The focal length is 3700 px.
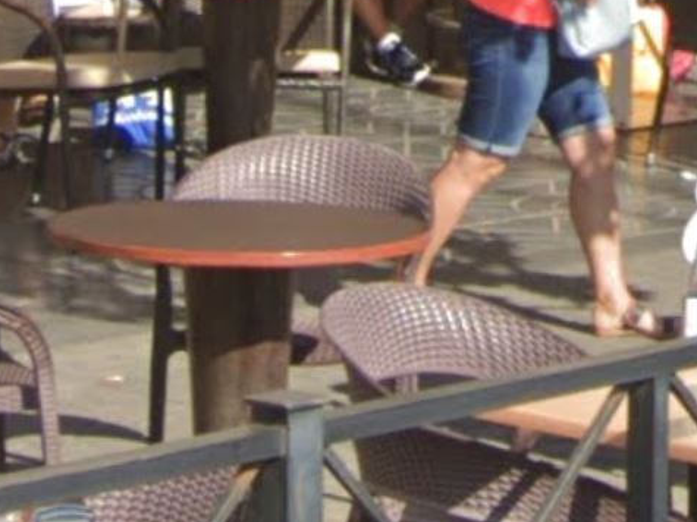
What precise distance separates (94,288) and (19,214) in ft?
3.25

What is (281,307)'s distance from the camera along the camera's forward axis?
801 centimetres

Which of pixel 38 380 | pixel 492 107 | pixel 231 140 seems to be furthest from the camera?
pixel 231 140

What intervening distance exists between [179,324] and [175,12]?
3130 millimetres

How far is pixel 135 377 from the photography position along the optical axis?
32.6 ft

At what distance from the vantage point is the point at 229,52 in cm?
1200

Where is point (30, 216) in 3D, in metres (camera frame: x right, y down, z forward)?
(-1.01, -0.14, 11.95)

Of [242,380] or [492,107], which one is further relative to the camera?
[492,107]

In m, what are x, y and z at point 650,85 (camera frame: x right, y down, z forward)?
(1.11, -0.65, 13.62)

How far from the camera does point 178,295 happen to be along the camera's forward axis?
1091cm

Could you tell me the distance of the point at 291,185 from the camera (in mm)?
8616

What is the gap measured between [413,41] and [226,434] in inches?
388

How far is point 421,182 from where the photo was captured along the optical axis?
28.4 feet

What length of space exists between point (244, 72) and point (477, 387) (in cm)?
676

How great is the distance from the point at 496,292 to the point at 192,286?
9.84 feet

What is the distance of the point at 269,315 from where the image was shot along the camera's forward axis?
8.01 m

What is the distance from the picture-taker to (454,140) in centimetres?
1332

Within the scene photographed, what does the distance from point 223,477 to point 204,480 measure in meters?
0.03

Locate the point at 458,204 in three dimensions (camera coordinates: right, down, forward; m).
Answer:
(0.30, -0.15, 10.06)

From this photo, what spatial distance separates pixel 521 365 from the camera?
7.00m

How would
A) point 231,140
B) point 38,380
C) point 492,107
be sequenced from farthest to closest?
point 231,140
point 492,107
point 38,380
